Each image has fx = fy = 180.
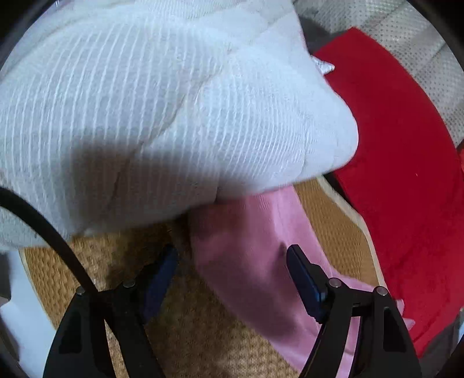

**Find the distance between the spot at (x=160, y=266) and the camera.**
About 85 millimetres.

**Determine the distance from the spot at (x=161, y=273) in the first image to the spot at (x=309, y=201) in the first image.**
About 223 millimetres.

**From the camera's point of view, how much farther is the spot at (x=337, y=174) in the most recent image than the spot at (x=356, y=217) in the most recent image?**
About 55 millimetres.

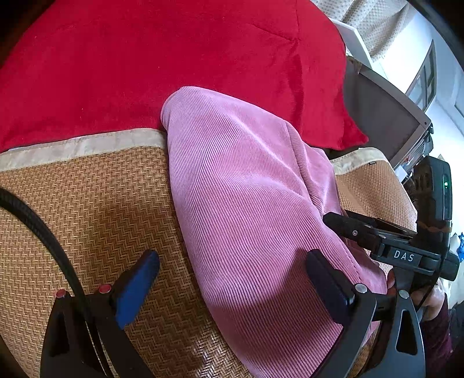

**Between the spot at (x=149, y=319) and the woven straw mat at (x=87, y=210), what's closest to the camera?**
The spot at (x=149, y=319).

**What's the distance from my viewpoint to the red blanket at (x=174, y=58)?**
About 210 millimetres.

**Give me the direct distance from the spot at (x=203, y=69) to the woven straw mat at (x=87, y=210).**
About 281 millimetres.

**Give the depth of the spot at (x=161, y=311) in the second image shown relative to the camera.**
About 142 millimetres.

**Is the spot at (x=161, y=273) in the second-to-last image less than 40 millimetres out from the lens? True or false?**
False.

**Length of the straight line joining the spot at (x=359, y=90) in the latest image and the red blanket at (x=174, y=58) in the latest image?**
About 865 millimetres.

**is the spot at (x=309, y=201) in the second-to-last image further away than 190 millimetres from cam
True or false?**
True.

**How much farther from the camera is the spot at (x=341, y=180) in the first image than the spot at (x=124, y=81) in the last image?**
185 millimetres.

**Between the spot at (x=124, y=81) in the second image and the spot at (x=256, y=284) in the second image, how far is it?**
About 310 millimetres.

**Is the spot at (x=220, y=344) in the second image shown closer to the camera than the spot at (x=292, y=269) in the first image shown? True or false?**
False.

